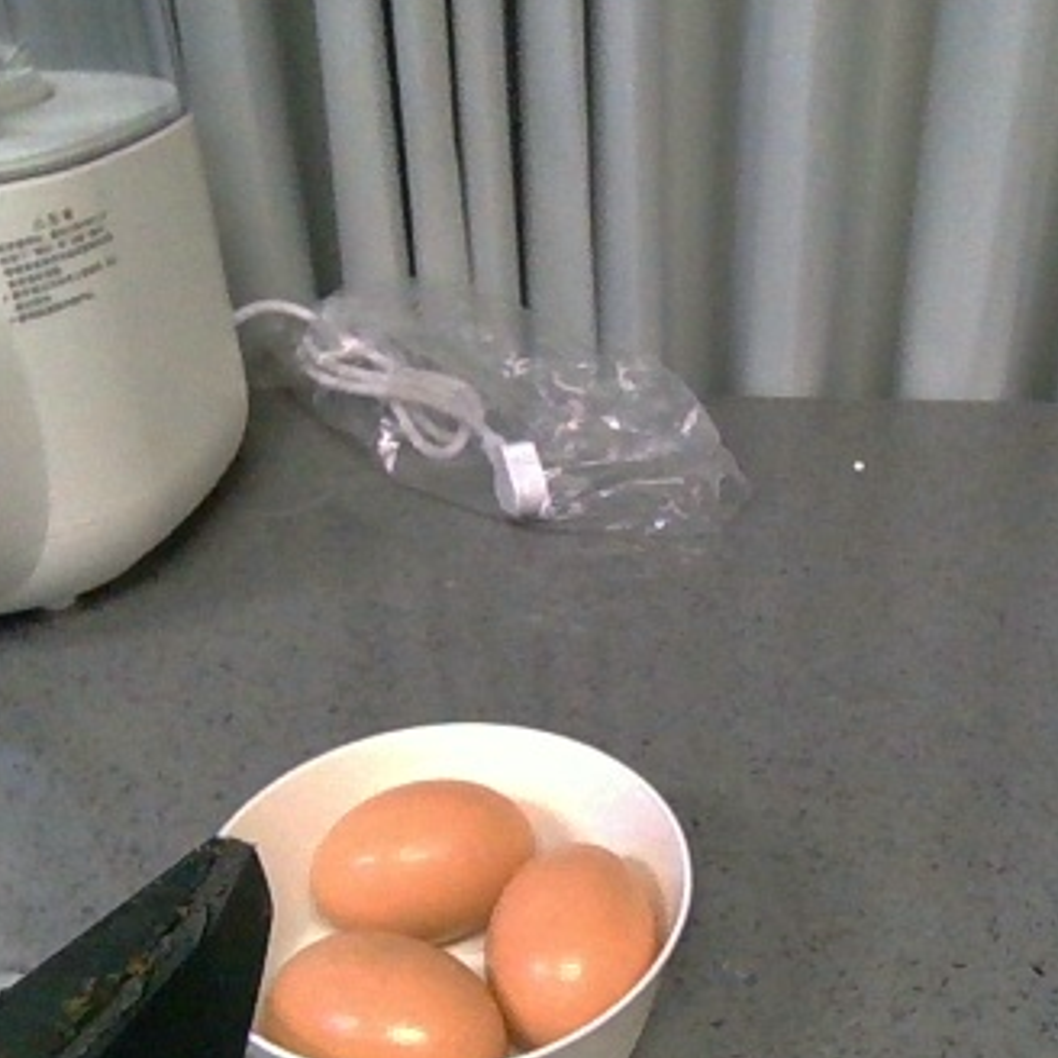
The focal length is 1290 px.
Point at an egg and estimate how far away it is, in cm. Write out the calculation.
Position in the image: (424, 853)
Edge pixels: (314, 861), (520, 861)
Size in the image = 520 - 314 = 206 px
Physical size ~ 5.3 cm
Distance from the camera = focal length * physical size / size in the image = 1290 * 5.3 / 206 = 33.2 cm
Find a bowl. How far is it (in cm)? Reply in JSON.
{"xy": [575, 788], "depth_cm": 35.1}
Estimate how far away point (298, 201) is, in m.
0.65
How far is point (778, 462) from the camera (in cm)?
61.9
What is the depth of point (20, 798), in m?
0.40
